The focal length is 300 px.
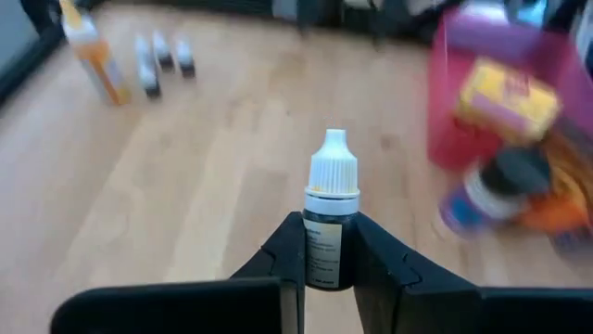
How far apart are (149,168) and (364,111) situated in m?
0.274

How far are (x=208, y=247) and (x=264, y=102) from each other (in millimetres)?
201

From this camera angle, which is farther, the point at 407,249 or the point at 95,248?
the point at 95,248

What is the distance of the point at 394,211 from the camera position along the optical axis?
1.063 ft

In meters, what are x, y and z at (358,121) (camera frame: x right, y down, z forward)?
(0.077, -0.064, 0.392)

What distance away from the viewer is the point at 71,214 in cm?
29.0

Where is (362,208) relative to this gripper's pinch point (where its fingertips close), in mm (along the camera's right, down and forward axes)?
(58, 22, 213)

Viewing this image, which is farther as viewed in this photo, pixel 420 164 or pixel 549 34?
pixel 549 34

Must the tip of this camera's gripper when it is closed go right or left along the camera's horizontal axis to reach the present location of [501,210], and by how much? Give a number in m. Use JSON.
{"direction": "right", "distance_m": 0.156}

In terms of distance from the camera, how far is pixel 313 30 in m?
0.496

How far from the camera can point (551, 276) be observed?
11.78 inches

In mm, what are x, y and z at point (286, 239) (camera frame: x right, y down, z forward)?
(-3, 19, 81)

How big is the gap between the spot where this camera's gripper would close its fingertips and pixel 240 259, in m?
0.196

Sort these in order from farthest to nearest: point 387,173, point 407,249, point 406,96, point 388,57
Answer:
point 388,57
point 406,96
point 387,173
point 407,249

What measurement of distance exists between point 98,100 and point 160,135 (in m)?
0.102

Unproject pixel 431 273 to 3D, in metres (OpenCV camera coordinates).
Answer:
(0.028, 0.022, 0.063)

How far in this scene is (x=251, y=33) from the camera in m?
0.475

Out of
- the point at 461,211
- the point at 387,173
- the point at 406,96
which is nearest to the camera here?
the point at 461,211

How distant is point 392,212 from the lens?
1.060 feet

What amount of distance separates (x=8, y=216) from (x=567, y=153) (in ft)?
1.663

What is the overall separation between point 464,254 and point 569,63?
339 millimetres

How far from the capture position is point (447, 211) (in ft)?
0.957

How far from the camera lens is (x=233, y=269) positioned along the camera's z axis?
276 millimetres

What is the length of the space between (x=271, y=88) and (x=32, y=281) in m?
0.323

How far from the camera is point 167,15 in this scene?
483 millimetres

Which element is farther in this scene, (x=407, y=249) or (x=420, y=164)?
(x=420, y=164)

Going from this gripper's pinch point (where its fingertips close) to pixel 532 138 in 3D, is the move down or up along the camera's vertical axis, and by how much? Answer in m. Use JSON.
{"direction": "up", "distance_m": 0.047}
